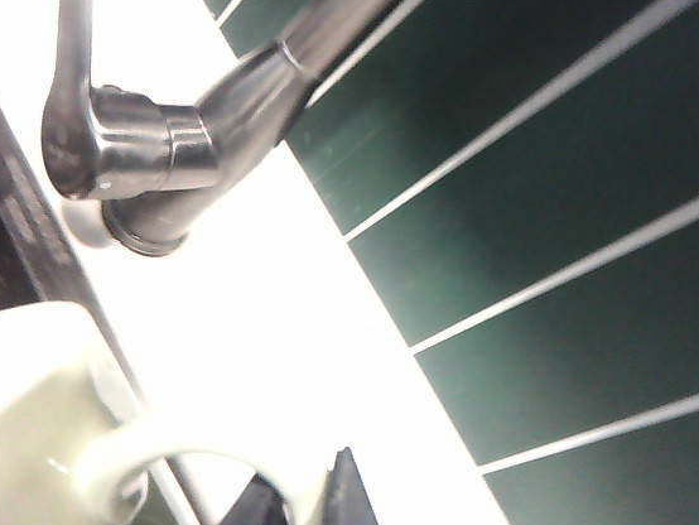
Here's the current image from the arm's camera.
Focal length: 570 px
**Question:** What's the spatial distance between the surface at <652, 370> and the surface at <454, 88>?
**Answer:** It comes to 0.167 m.

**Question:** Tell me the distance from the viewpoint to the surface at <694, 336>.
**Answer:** About 0.254 m from the camera.

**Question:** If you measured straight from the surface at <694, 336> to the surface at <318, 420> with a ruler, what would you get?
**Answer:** They're about 0.204 m apart.

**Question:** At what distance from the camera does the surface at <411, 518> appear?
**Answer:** The camera is 0.349 m from the surface at <411, 518>.

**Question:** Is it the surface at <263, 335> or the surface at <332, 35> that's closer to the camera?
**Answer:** The surface at <332, 35> is closer.

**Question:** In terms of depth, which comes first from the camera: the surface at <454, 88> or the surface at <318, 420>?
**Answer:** The surface at <454, 88> is closest.

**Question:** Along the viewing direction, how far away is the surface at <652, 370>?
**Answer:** Looks like 0.266 m.

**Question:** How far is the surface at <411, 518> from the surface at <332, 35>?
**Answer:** My estimate is 0.275 m.

